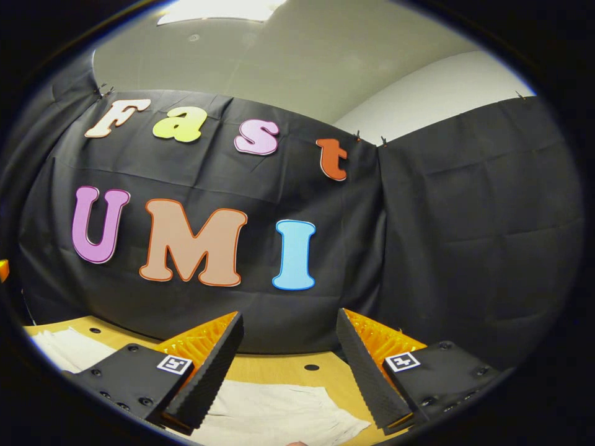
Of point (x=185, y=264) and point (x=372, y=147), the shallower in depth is point (x=185, y=264).
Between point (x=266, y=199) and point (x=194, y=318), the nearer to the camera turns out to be point (x=194, y=318).
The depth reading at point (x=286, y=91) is 206.6 centimeters.
